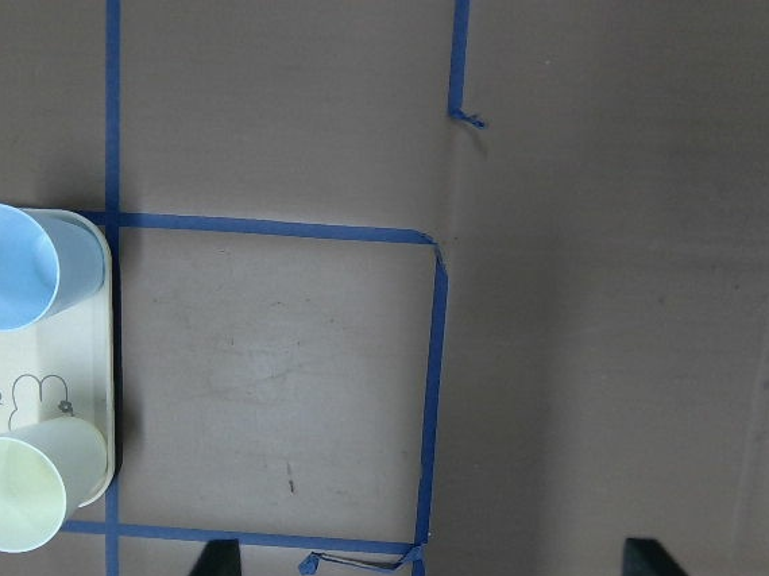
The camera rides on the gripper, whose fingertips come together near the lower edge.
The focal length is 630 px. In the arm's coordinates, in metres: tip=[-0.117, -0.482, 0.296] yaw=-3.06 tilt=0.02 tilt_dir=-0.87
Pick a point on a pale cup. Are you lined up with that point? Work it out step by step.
Pale cup: pixel (12, 498)
Going straight down, the gripper lands at: (414, 363)
Offset right in the image: about -0.287 m
Offset up in the image: about -0.087 m
Image right, in the arm's axes = (cos(yaw), sin(yaw)) = (cos(-3.06), sin(-3.06)) = (-0.997, -0.082)
Image up, in the arm's axes = (-sin(yaw), cos(yaw)) = (0.082, -0.997)
Move = offset right * image right + offset up * image up = -0.287 * (-0.997, -0.082) + (-0.087) * (0.082, -0.997) = (0.279, 0.110) m
Goal = tip + move = (-0.117, -0.482) + (0.279, 0.110) = (0.162, -0.372) m
Distance to move = sqrt(0.279^2 + 0.110^2) = 0.300 m
Lined up (within 0.02 m)? 0.300 >= 0.02, so no
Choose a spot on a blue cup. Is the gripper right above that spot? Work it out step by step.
Blue cup: pixel (7, 265)
Going straight down, the gripper lands at: (414, 363)
Offset right in the image: about -0.282 m
Offset up in the image: about 0.078 m
Image right, in the arm's axes = (cos(yaw), sin(yaw)) = (cos(-3.06), sin(-3.06)) = (-0.997, -0.082)
Image up, in the arm's axes = (-sin(yaw), cos(yaw)) = (0.082, -0.997)
Move = offset right * image right + offset up * image up = -0.282 * (-0.997, -0.082) + 0.078 * (0.082, -0.997) = (0.288, -0.055) m
Goal = tip + move = (-0.117, -0.482) + (0.288, -0.055) = (0.171, -0.537) m
Distance to move = sqrt(0.288^2 + (-0.055)^2) = 0.293 m
Lined up (within 0.02 m)? 0.293 >= 0.02, so no
